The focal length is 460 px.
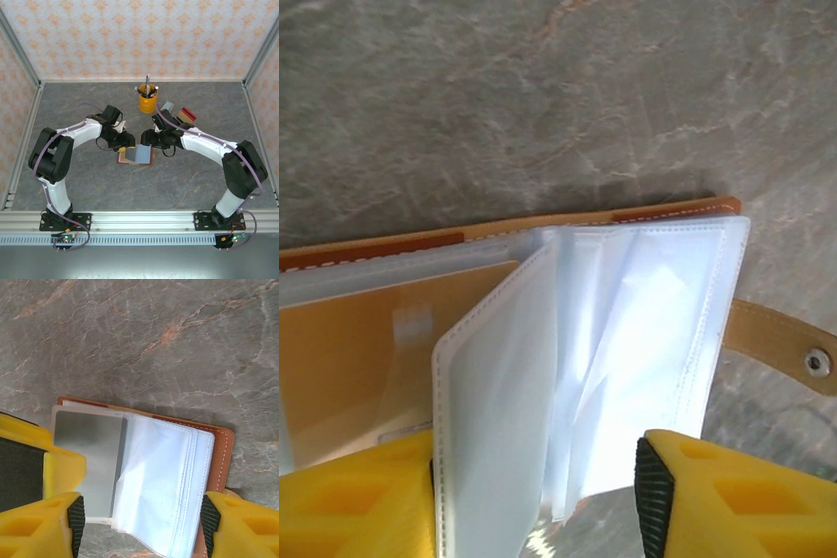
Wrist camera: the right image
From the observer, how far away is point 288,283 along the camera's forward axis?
3.17 inches

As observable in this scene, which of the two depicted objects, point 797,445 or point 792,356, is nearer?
point 792,356

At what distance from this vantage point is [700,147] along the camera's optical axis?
0.468 feet

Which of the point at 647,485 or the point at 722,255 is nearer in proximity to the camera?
the point at 647,485

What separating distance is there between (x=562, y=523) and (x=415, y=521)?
126mm

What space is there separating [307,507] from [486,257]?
0.193 feet

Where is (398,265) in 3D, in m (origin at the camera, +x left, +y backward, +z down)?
(0.033, -0.093, -0.003)

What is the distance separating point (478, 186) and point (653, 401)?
94 mm

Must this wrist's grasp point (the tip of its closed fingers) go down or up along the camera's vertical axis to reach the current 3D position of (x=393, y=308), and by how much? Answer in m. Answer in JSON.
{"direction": "up", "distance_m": 0.029}

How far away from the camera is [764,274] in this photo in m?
0.20

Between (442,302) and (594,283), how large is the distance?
1.71 inches

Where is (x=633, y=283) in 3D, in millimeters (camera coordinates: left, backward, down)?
(-22, -131, 1)

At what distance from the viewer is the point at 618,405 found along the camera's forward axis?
0.475ft

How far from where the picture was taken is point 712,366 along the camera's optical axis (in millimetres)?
163

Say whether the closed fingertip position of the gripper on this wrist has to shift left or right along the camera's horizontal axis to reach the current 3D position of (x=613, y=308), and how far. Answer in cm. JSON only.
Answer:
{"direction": "right", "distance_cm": 1.8}

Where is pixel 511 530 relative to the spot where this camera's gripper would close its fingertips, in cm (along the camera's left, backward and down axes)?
(0.9, -1.8, 2.7)

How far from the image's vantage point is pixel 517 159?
10.6cm

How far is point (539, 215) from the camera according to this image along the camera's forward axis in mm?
116

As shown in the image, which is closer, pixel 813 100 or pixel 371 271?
pixel 371 271

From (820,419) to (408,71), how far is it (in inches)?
13.75

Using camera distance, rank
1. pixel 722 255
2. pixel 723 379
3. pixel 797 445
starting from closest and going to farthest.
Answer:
1. pixel 722 255
2. pixel 723 379
3. pixel 797 445

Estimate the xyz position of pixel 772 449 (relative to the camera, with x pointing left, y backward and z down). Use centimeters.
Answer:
(-13.3, -28.7, 10.6)

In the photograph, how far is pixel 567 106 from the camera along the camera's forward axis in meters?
0.11

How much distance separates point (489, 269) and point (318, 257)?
0.117 feet

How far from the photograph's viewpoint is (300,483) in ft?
0.22

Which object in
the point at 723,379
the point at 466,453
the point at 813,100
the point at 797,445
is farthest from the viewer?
the point at 797,445

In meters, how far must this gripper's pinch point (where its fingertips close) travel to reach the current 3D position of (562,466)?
0.05
